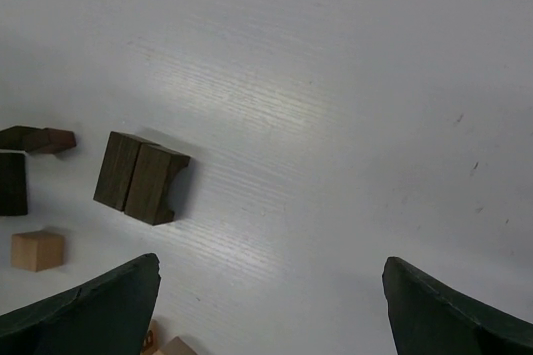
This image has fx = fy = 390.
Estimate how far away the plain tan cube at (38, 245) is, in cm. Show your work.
True span ≈ 3.8 cm
Edges: (38, 231), (38, 271)
Span in the image = 271 - 231 = 40 px
Depth = focal length × true span / span in the image = 390 × 3.8 / 40 = 37.0 cm
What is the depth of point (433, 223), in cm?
28.5
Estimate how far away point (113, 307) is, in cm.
11.1
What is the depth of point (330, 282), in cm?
30.8
